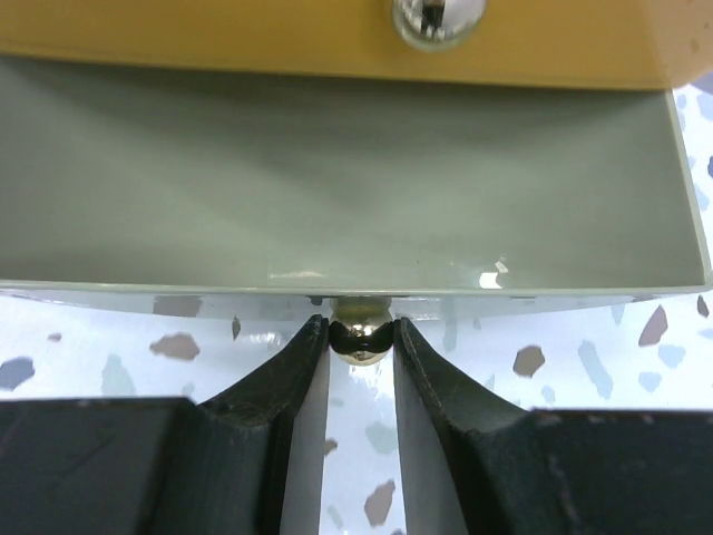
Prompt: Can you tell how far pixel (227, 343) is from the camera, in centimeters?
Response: 20.1

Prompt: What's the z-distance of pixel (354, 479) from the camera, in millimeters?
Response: 200

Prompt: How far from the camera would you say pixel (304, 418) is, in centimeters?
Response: 8.3

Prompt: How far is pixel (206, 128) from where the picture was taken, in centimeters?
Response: 21.4

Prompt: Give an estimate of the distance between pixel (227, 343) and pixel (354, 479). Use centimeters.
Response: 8.5

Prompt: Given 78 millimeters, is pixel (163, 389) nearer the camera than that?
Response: no

